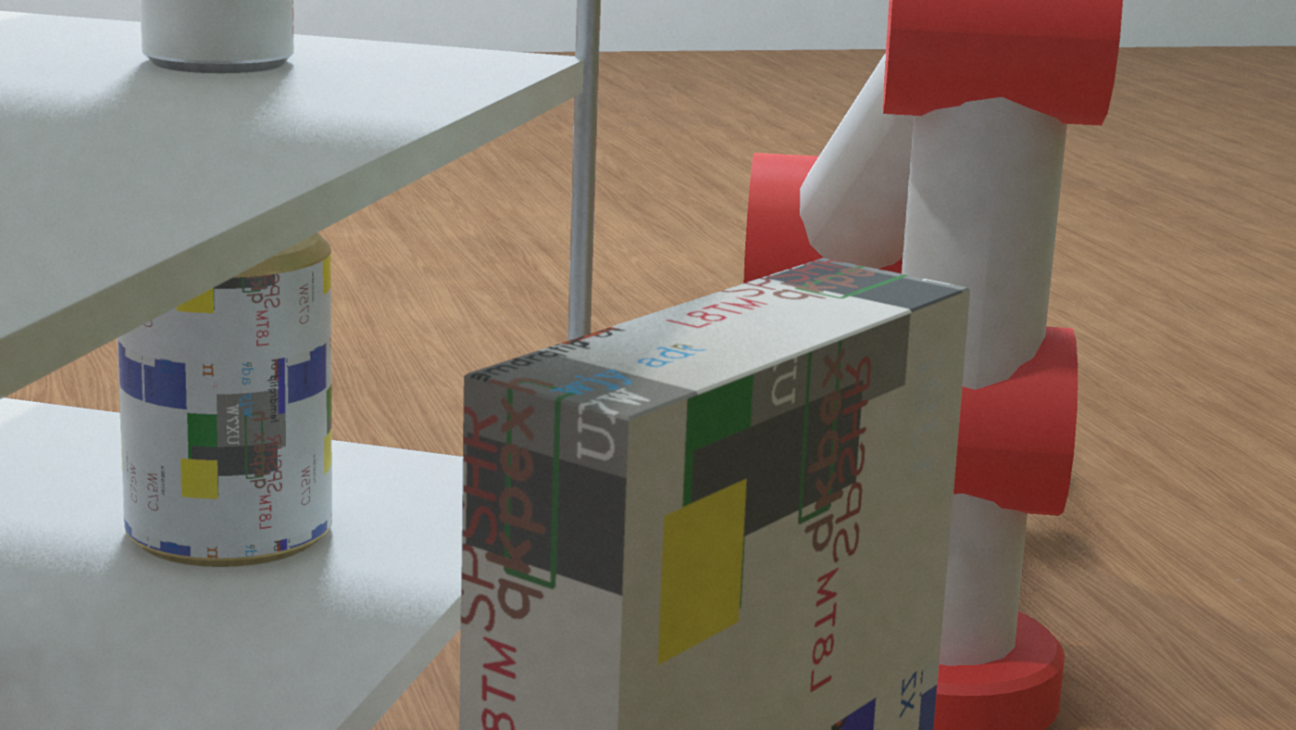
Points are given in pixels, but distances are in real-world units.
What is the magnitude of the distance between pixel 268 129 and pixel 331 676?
170 mm

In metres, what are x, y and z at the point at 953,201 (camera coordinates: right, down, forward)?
(0.137, -0.073, 0.959)

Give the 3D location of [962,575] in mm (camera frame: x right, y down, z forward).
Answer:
(149, 100, 1016)

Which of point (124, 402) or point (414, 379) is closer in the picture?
point (124, 402)

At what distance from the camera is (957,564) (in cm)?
101.4

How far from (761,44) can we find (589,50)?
7.865ft

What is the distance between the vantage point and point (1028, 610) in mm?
1185

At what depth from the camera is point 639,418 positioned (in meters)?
0.54

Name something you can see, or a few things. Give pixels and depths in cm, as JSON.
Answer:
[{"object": "can", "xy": [232, 417], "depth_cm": 72.5}]

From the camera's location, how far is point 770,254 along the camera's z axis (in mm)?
1110

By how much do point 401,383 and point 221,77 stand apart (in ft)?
2.68

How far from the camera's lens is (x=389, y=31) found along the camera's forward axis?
2995 millimetres

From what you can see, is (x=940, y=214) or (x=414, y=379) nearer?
(x=940, y=214)

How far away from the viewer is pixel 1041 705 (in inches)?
40.48

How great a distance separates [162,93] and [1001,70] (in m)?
0.39

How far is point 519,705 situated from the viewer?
0.58 m

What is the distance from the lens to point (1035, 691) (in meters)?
1.02

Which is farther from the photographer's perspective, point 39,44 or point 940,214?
point 940,214
